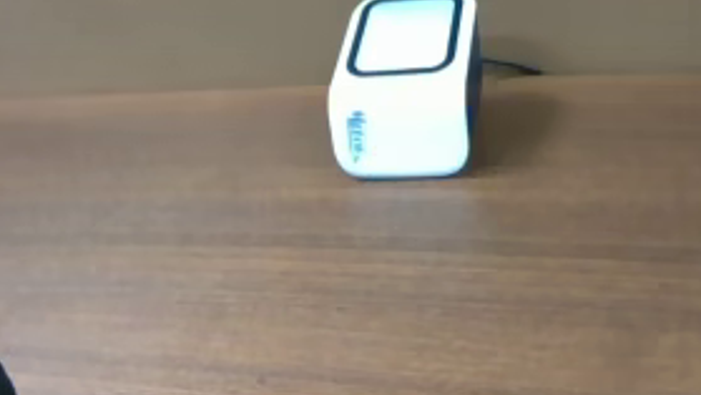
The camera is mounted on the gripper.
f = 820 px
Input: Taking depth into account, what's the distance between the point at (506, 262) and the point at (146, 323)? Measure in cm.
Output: The point at (506, 262) and the point at (146, 323) sit about 19.2 centimetres from each other.
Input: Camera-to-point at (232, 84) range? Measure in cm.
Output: The estimated depth of the point at (232, 84) from the camera is 72.2 centimetres.
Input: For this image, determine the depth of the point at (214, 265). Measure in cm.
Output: Looking through the camera, the point at (214, 265) is about 48.1 centimetres away.
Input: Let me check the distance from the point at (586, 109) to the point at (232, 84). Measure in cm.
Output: The real-world distance between the point at (586, 109) and the point at (232, 84) is approximately 31.7 centimetres.
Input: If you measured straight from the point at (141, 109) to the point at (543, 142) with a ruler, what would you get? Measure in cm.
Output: The distance from the point at (141, 109) to the point at (543, 142) is 36.4 centimetres.
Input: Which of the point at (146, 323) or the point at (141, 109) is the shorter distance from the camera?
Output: Comparing the point at (146, 323) and the point at (141, 109), the smaller distance from the camera belongs to the point at (146, 323).
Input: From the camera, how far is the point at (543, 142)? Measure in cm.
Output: The depth of the point at (543, 142) is 52.9 centimetres.
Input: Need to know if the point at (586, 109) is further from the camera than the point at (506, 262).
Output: Yes
